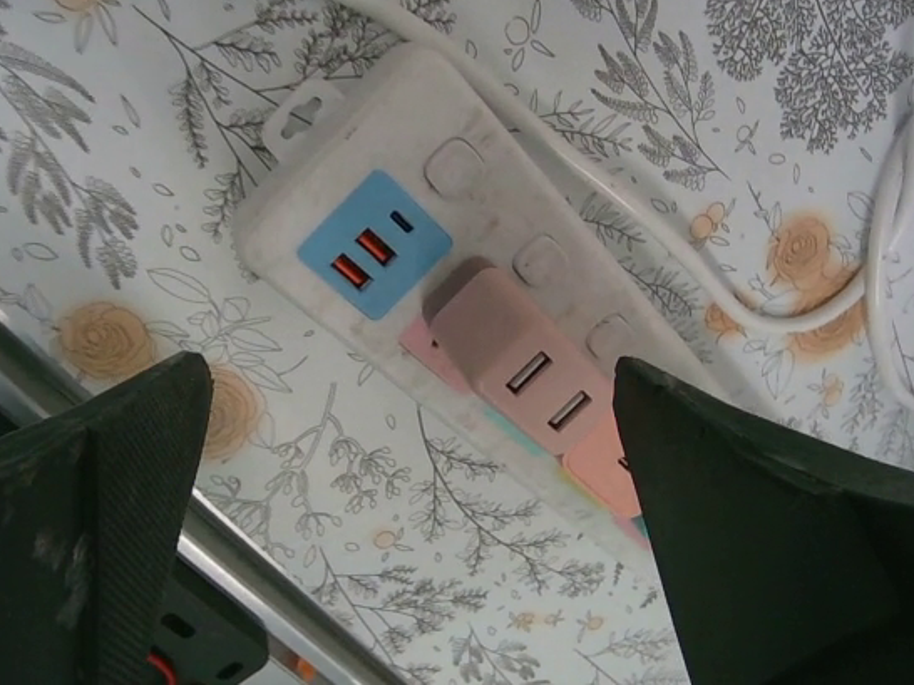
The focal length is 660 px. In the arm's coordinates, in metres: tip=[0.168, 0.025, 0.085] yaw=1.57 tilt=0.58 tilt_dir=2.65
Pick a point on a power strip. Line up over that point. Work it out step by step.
Power strip: at (412, 178)
Going straight down, the gripper lands at: (363, 293)
Error right in the image ≈ 0.015 m
Error up in the image ≈ 0.034 m
Image right, in the arm's axes = (cos(yaw), sin(yaw)) = (cos(1.57), sin(1.57)) = (0.001, 1.000)
Image up, in the arm's axes = (-sin(yaw), cos(yaw)) = (-1.000, 0.001)
Move = error right × image right + error up × image up = 0.015 × (0.001, 1.000) + 0.034 × (-1.000, 0.001) = (-0.034, 0.015) m
Goal = tip + move = (0.168, 0.025) + (-0.034, 0.015) = (0.134, 0.040) m
Distance to move = √((-0.034)² + 0.015²) = 0.037 m
Lined up before the move (within 0.02 m)? 0.037 ≥ 0.02, so no
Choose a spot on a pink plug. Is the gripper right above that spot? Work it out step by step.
Pink plug: at (516, 359)
Going straight down, the gripper lands at: (363, 293)
Error right in the image ≈ 0.028 m
Error up in the image ≈ -0.003 m
Image right, in the arm's axes = (cos(yaw), sin(yaw)) = (cos(1.57), sin(1.57)) = (0.001, 1.000)
Image up, in the arm's axes = (-sin(yaw), cos(yaw)) = (-1.000, 0.001)
Move = error right × image right + error up × image up = 0.028 × (0.001, 1.000) + (-0.003) × (-1.000, 0.001) = (0.003, 0.028) m
Goal = tip + move = (0.168, 0.025) + (0.003, 0.028) = (0.171, 0.053) m
Distance to move = √(0.003² + 0.028²) = 0.028 m
Lined up (within 0.02 m)? 0.028 ≥ 0.02, so no
